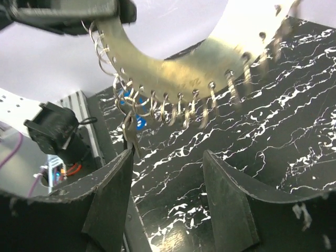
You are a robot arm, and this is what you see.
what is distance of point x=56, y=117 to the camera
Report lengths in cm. 39.9 cm
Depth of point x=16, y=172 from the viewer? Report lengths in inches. 20.8 in
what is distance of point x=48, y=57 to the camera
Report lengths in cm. 61.9 cm
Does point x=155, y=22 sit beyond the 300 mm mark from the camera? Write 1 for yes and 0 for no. 1
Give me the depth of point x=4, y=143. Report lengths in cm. 63.2 cm
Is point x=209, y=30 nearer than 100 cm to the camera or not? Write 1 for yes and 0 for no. 1
